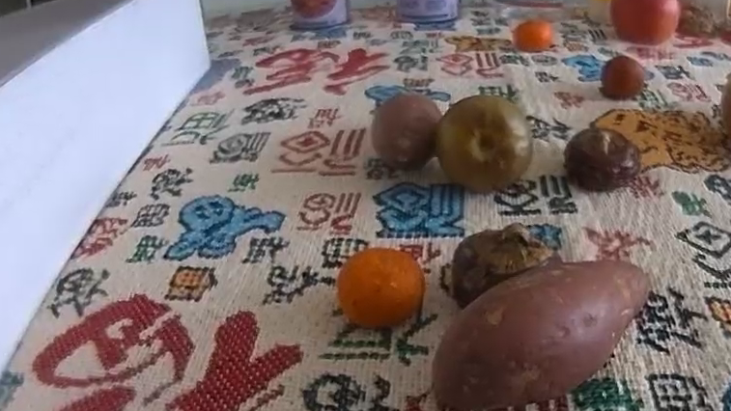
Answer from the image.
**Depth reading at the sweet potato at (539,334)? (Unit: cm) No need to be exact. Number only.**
17

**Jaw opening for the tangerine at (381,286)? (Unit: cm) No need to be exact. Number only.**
3

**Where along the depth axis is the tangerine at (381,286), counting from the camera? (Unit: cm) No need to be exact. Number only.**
21

